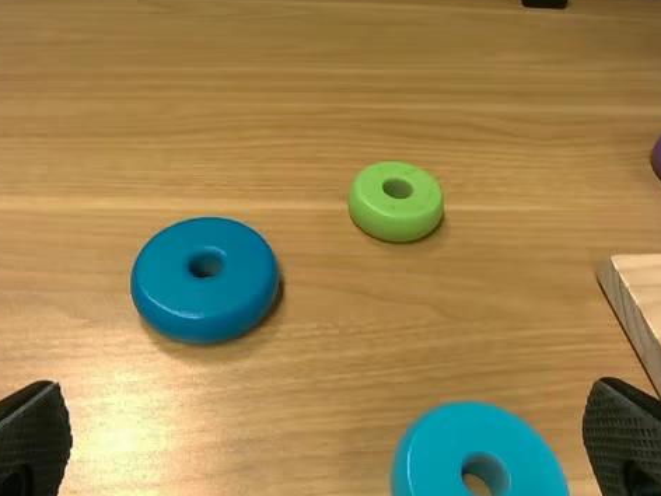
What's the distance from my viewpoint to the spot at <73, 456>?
20.4 cm
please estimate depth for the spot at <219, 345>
24.3 cm
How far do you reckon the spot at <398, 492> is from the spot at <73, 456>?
12.0 cm
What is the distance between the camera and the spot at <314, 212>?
30.8 cm
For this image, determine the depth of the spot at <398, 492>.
19.2 cm
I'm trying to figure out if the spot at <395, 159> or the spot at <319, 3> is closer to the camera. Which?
the spot at <395, 159>
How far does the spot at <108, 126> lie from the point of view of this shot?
34.8 cm
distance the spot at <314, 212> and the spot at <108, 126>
15.2 cm
